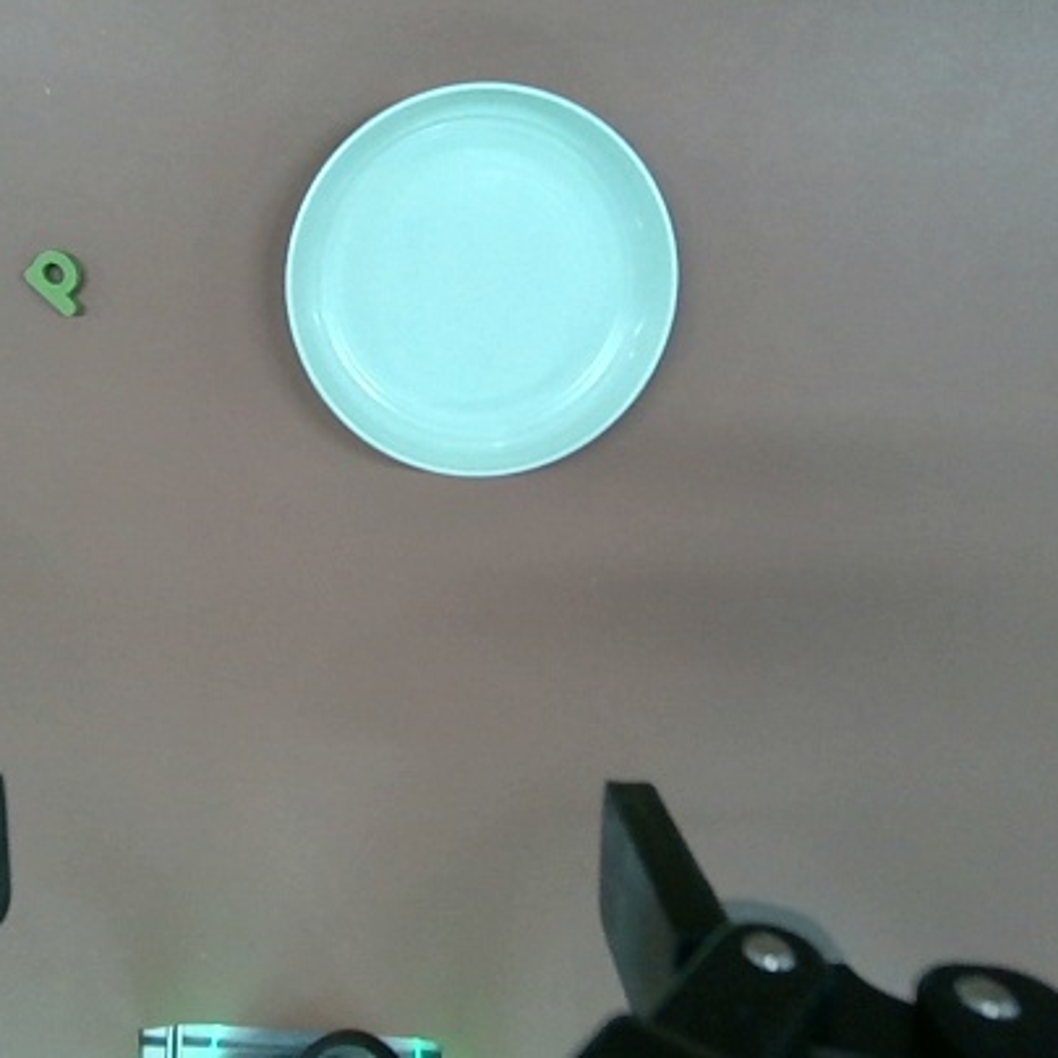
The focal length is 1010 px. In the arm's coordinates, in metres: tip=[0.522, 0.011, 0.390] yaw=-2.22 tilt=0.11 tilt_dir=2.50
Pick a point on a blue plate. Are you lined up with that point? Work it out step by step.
Blue plate: at (481, 259)
Spot straight below the gripper: (351, 388)
Offset right in the picture ≈ 0.070 m
Offset up in the picture ≈ 0.065 m
Picture right, in the arm's axes = (cos(yaw), sin(yaw)) = (cos(-2.22), sin(-2.22)) = (-0.605, -0.797)
Picture up, in the arm's axes = (-sin(yaw), cos(yaw)) = (0.797, -0.605)
Move = offset right · picture right + offset up · picture up = 0.070 · (-0.605, -0.797) + 0.065 · (0.797, -0.605) = (0.009, -0.095) m
Target = tip + move = (0.522, 0.011) + (0.009, -0.095) = (0.531, -0.084) m
Distance to move = √(0.009² + (-0.095)²) = 0.095 m
Lined up (within 0.02 m)? 0.095 ≥ 0.02, so no
